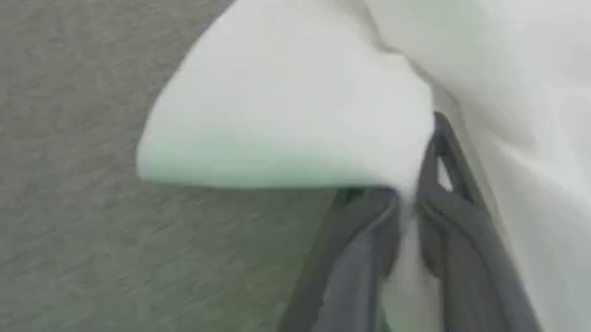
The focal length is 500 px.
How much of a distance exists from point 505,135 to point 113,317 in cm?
8.9

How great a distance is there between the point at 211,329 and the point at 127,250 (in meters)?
0.025

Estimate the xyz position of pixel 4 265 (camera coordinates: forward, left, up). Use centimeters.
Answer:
(11.9, 6.0, -2.0)

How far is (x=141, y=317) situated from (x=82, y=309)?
1.2 centimetres

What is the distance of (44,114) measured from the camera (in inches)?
5.12

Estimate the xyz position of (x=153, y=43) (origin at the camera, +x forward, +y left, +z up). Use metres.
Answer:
(0.135, 0.036, 0.032)

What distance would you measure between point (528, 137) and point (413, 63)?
0.031m

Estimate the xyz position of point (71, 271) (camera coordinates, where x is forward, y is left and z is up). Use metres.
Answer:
(0.117, 0.046, -0.021)

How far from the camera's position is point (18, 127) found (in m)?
0.129

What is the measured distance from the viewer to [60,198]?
0.403ft

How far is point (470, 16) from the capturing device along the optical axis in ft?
0.334

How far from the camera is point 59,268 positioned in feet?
0.387

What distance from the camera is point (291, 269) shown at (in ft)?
0.373

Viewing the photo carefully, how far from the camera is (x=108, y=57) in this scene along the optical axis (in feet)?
0.440

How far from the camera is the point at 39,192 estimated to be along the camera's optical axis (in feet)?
0.406

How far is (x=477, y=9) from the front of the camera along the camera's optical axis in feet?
0.332

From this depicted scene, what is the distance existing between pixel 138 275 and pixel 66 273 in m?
0.015

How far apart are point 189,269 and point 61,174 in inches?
1.48

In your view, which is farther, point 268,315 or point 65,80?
point 65,80
